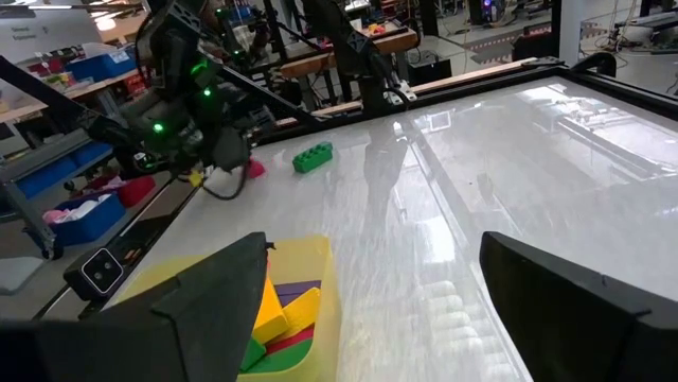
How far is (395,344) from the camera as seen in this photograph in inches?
10.74

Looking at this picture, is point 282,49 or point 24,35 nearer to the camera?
point 282,49

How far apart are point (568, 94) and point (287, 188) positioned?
0.512 meters

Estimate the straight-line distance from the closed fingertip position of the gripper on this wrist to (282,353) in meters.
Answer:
0.168

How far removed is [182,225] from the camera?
1.807 feet

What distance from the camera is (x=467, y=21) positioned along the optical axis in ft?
14.588

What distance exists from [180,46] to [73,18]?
436.3 cm

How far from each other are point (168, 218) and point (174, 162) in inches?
4.73

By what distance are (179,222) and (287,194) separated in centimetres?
18.4

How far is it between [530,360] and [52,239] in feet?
10.483

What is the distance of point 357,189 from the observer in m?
0.505

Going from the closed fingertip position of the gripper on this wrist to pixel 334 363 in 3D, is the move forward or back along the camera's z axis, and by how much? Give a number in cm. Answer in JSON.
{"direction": "forward", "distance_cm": 14.6}

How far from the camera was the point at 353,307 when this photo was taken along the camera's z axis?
316 mm

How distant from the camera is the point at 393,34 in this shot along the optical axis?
1964 millimetres

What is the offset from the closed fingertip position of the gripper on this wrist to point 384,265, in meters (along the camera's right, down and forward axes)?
(0.036, 0.056, 0.243)

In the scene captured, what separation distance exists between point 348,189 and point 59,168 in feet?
9.857

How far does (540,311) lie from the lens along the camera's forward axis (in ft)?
0.259

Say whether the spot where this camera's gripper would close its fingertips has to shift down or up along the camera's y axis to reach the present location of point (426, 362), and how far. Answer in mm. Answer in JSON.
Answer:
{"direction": "down", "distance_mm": 106}

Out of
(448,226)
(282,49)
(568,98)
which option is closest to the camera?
(448,226)

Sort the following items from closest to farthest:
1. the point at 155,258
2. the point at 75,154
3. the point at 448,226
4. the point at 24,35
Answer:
the point at 448,226
the point at 155,258
the point at 75,154
the point at 24,35

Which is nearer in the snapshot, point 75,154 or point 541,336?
point 541,336

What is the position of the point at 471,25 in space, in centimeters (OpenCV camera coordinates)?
(171.2, -212.1, 442.2)

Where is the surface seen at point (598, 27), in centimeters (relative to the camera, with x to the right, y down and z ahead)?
(254.5, -161.4, 337.6)

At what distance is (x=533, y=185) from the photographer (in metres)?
0.403

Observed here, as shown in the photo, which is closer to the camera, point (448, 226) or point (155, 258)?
point (448, 226)

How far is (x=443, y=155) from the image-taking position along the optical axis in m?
0.525

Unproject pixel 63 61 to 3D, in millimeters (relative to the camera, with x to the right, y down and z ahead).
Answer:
(-2436, -1161, 3057)
